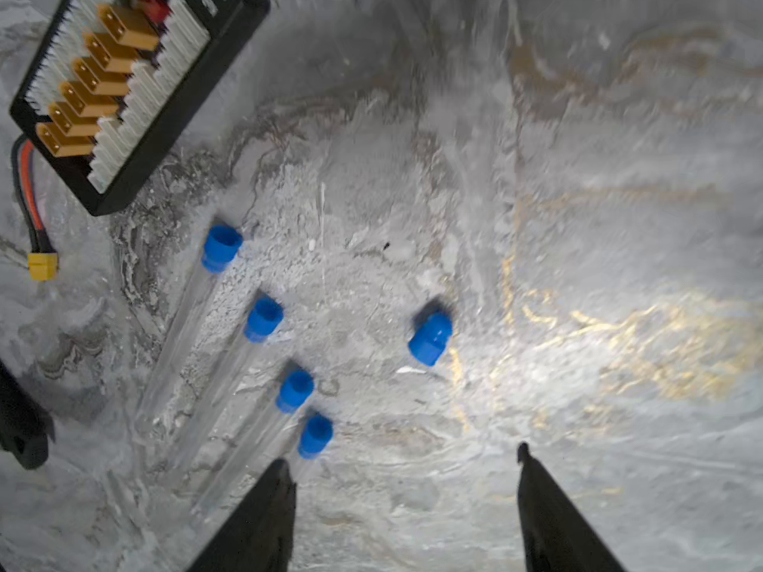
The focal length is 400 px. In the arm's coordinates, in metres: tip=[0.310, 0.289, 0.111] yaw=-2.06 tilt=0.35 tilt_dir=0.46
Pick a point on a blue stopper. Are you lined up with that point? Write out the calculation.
Blue stopper: pixel (431, 339)
Going straight down, the gripper lands at: (476, 313)
Gap right in the image ≈ -0.019 m
Gap up in the image ≈ -0.010 m
Image right, in the arm's axes = (cos(yaw), sin(yaw)) = (cos(-2.06), sin(-2.06)) = (-0.470, -0.883)
Image up, in the arm's axes = (-sin(yaw), cos(yaw)) = (0.883, -0.470)
Move = gap right * image right + gap up * image up = -0.019 * (-0.470, -0.883) + (-0.010) * (0.883, -0.470) = (0.000, 0.021) m
New position = tip + move = (0.310, 0.289) + (0.000, 0.021) = (0.310, 0.310) m
Distance to move = sqrt(0.000^2 + 0.021^2) = 0.021 m
Lined up (within 0.02 m)? 0.021 >= 0.02, so no
